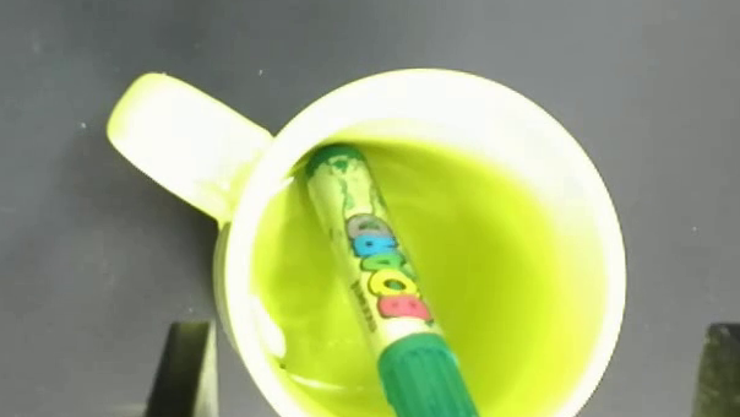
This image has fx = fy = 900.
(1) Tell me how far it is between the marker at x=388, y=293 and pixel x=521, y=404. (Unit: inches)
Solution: About 1.5 inches
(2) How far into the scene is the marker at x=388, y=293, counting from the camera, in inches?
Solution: About 8.2 inches
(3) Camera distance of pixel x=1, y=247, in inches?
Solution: About 10.3 inches
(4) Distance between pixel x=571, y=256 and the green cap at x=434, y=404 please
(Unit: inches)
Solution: About 2.0 inches
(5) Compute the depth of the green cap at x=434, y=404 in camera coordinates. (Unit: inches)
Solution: About 7.2 inches
